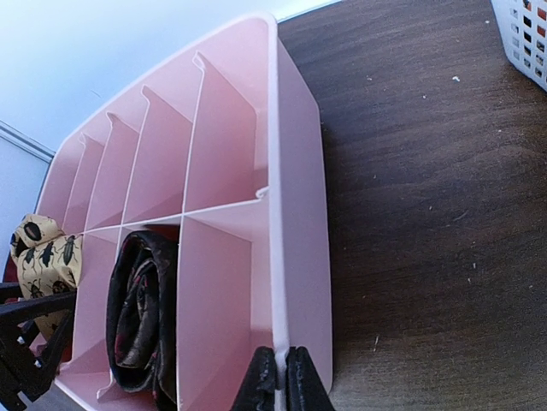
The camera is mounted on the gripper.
(1) Pixel (312,129) and pixel (407,50): how much farther off is the second one? Round it.
Solution: approx. 0.03 m
(2) From the camera's viewpoint, is pixel (392,165) closer in than pixel (471,262)? Return a boolean.
Solution: false
(3) What depth does the camera see pixel (175,255) at? Round it.
Solution: approx. 0.15 m
(4) So how far away from us is pixel (408,232) in this picture? Round it.
Solution: approx. 0.16 m
(5) So how far away from us is pixel (390,333) in this picture? Round it.
Solution: approx. 0.14 m
(6) how far is pixel (312,129) from pixel (407,50) in real life
Round it.
Solution: approx. 0.12 m
